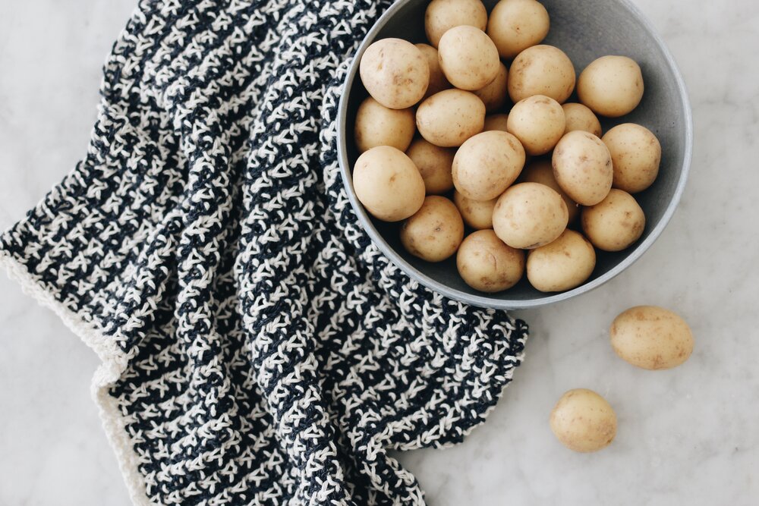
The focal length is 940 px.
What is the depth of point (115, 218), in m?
0.617
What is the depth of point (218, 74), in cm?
61.6
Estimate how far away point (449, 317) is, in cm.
58.4
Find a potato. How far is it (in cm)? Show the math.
Pixel: (651, 337)
Endpoints: (611, 329), (692, 346)
Size in pixels = sqrt((692 - 611)**2 + (346 - 329)**2) = 83 px
True size ~ 5.1 cm
Distance = focal length * true size / size in pixels = 940 * 5.1 / 83 = 57.8 cm
